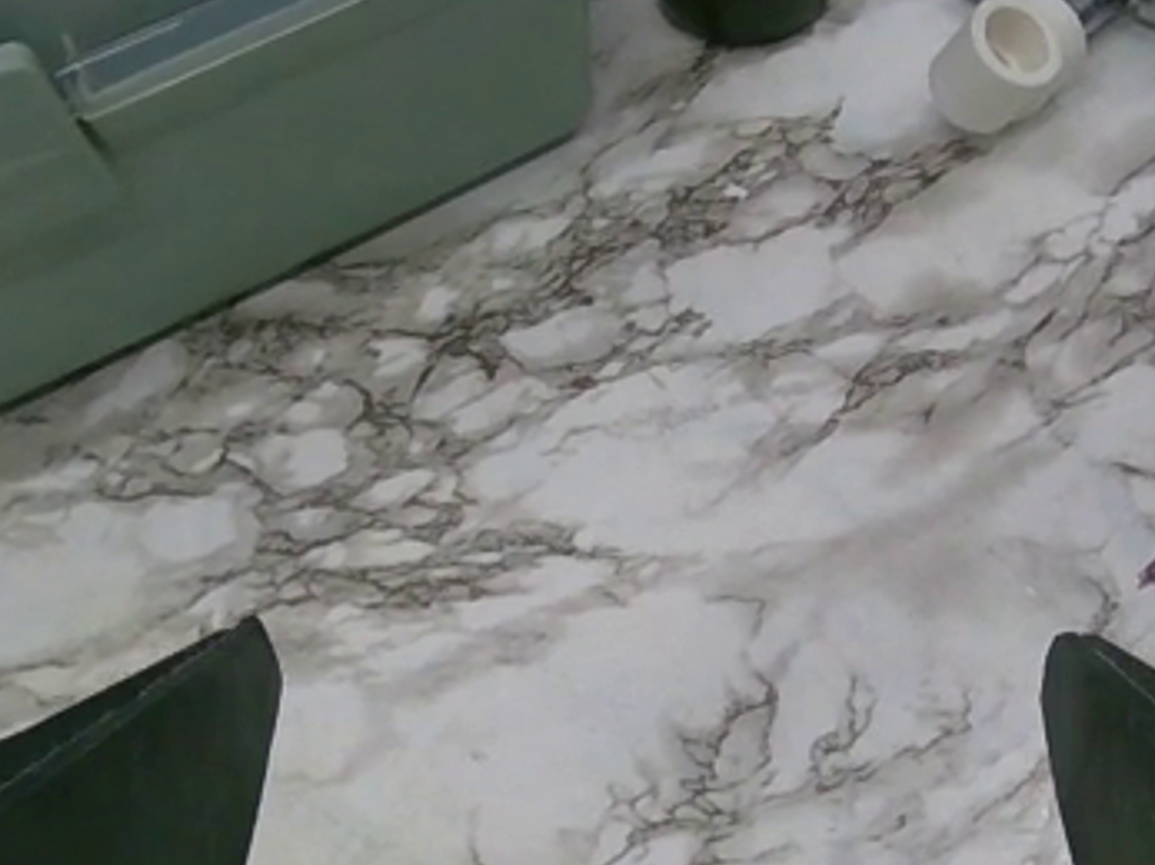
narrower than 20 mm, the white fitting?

Nope

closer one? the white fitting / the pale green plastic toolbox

The pale green plastic toolbox

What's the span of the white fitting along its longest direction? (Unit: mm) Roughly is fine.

54 mm

